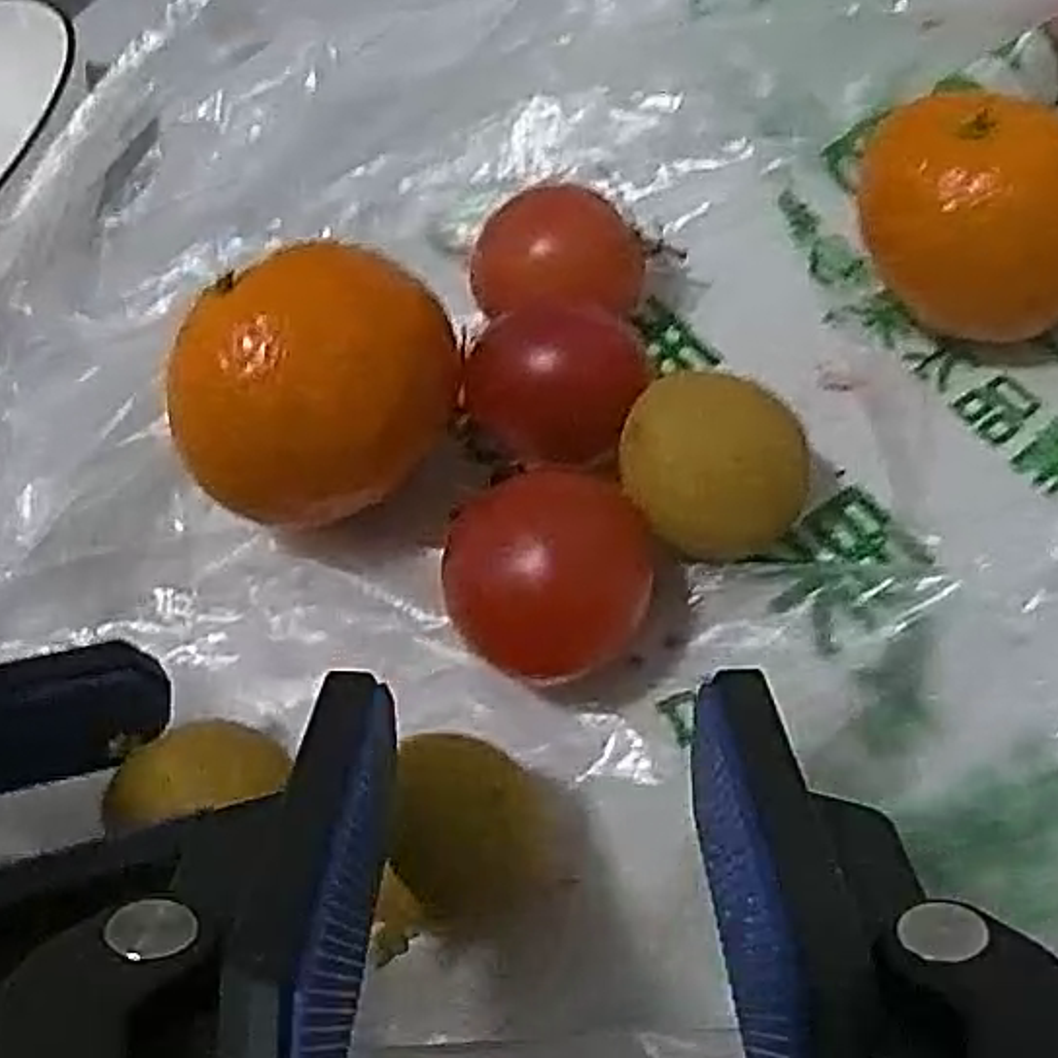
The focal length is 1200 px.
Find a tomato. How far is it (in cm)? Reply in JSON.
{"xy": [551, 553], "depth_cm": 14.7}
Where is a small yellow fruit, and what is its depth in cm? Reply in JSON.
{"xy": [712, 456], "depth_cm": 15.3}
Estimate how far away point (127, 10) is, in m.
0.353
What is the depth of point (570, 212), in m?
0.190
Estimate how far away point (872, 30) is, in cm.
20.2
